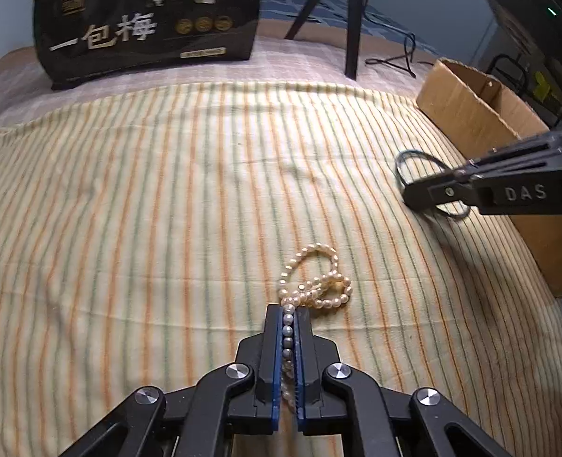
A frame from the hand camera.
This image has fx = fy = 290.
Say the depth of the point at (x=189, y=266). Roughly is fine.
approximately 0.13 m
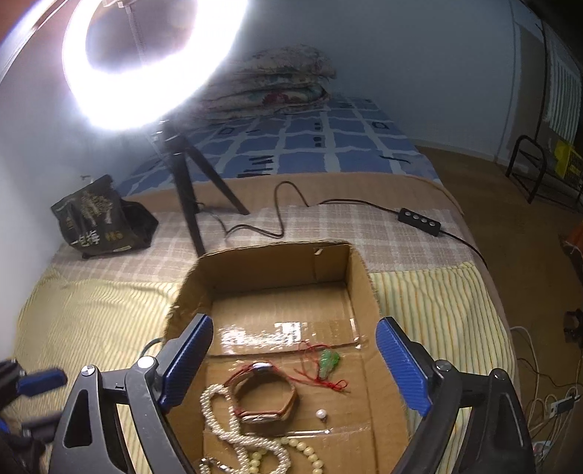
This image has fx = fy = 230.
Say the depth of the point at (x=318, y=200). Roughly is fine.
approximately 0.37 m
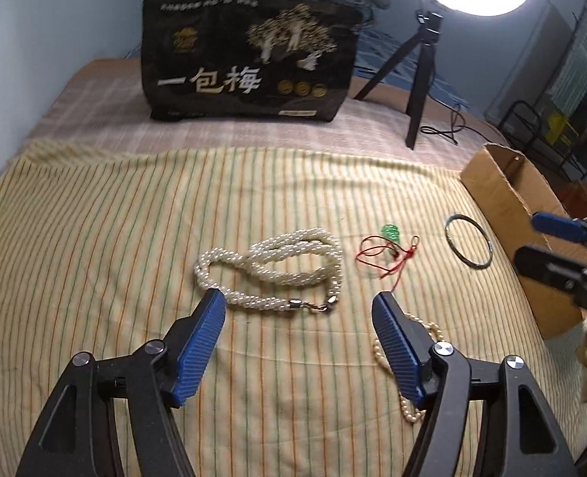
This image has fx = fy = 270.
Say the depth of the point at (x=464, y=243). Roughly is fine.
approximately 0.24 m
